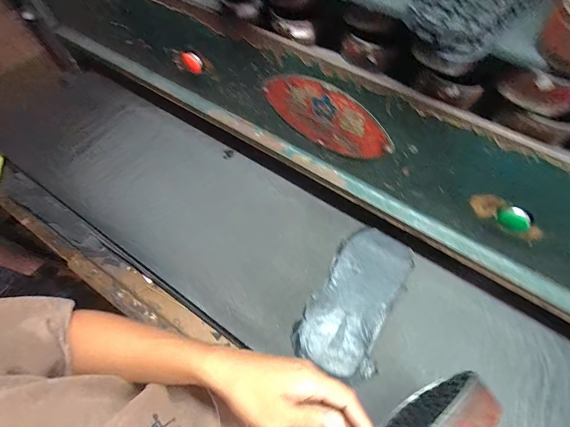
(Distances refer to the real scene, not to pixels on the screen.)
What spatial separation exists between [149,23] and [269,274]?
0.554m

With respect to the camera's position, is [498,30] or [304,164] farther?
[304,164]

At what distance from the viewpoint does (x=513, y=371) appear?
508 mm

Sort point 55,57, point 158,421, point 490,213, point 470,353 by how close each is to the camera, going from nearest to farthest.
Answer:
point 158,421, point 490,213, point 470,353, point 55,57

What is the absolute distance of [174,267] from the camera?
612 mm

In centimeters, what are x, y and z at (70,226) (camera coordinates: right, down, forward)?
(-47.9, 2.9, 68.3)

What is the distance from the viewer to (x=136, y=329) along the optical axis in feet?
1.226

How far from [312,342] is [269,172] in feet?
1.196

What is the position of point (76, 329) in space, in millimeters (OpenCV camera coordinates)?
(-250, 139, 366)

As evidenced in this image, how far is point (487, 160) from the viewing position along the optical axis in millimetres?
391

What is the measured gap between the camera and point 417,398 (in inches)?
16.02

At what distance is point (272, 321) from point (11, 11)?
100.9 cm

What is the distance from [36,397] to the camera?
0.730 feet

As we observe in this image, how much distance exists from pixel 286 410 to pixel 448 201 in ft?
1.246

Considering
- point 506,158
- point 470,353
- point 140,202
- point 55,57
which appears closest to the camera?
point 506,158

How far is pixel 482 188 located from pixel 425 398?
29.3cm

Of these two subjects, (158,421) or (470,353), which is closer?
(158,421)

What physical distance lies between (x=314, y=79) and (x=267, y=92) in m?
0.107

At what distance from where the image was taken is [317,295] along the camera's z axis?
0.571 m

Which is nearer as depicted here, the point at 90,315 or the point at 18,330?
the point at 18,330

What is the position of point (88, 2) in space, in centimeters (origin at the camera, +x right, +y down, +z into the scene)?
(-44.0, -47.3, 68.5)

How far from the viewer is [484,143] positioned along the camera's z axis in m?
0.376

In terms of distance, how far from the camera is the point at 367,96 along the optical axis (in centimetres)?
42.0
